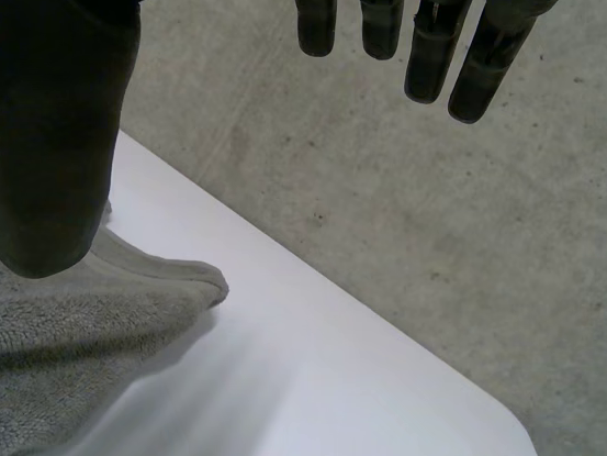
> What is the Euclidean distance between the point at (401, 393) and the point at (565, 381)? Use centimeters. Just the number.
32.0
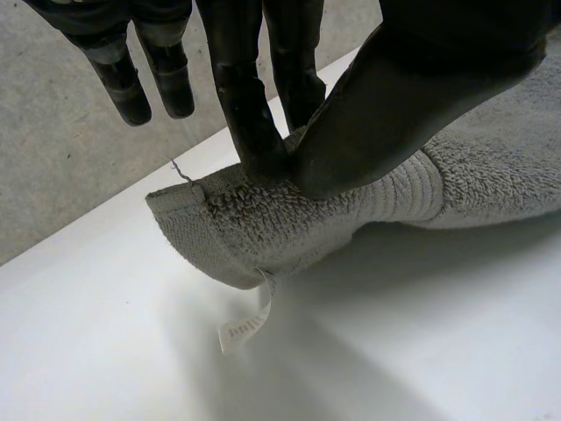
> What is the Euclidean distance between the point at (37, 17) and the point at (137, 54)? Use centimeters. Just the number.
14.7
